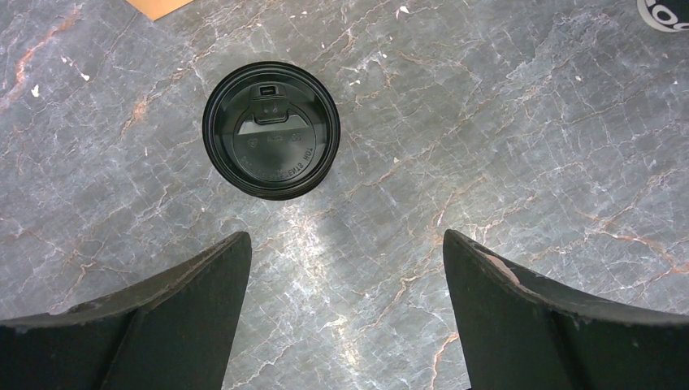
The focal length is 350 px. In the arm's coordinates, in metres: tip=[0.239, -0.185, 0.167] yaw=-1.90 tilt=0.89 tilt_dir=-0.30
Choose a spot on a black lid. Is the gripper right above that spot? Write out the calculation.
Black lid: pixel (271, 119)
Going straight down, the gripper lands at: (354, 218)
Gap right in the image ≈ -0.056 m
Gap up in the image ≈ 0.074 m
Image right, in the arm's axes = (cos(yaw), sin(yaw)) = (cos(-1.90), sin(-1.90)) = (-0.323, -0.946)
Image up, in the arm's axes = (-sin(yaw), cos(yaw)) = (0.946, -0.323)
Move = gap right · image right + gap up · image up = -0.056 · (-0.323, -0.946) + 0.074 · (0.946, -0.323) = (0.088, 0.029) m
Target = tip + move = (0.239, -0.185) + (0.088, 0.029) = (0.327, -0.156) m
Length of the move = √(0.088² + 0.029²) = 0.093 m
Lined up (within 0.02 m)? 0.093 ≥ 0.02, so no
